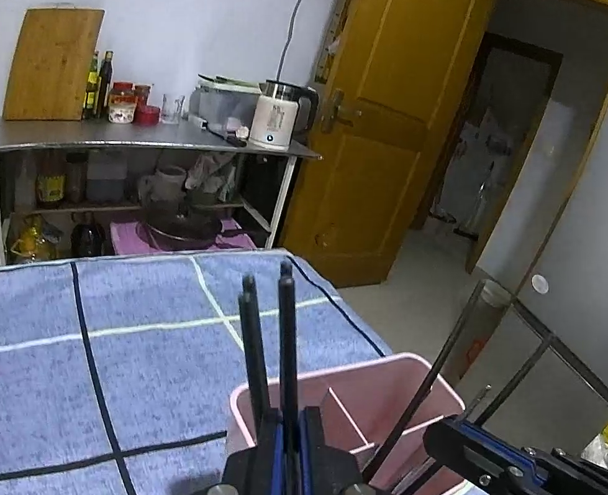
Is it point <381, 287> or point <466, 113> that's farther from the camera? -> Comparing how far point <381, 287> and point <466, 113> are from the camera, the farther is point <466, 113>.
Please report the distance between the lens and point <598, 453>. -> Point <598, 453> lies at roughly 80 cm from the camera.
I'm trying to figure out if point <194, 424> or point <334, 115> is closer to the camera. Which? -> Between point <334, 115> and point <194, 424>, the nearer to the camera turns out to be point <194, 424>.
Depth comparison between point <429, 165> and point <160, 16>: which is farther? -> Between point <429, 165> and point <160, 16>, the greater distance from the camera belongs to point <429, 165>.
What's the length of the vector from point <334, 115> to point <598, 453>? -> Point <334, 115> and point <598, 453> are 152 cm apart.
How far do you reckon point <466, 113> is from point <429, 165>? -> Point <466, 113> and point <429, 165> are 173 cm apart.
